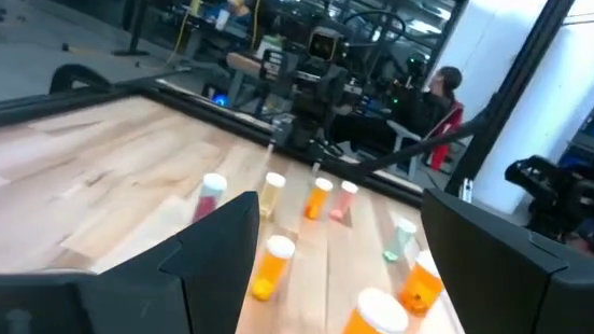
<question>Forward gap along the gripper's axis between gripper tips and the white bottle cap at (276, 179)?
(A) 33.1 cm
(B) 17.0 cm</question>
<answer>(A) 33.1 cm</answer>
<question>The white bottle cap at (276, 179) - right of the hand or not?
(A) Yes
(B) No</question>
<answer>(B) No</answer>
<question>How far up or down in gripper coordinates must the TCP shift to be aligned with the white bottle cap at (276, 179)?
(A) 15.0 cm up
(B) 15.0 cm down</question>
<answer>(B) 15.0 cm down</answer>
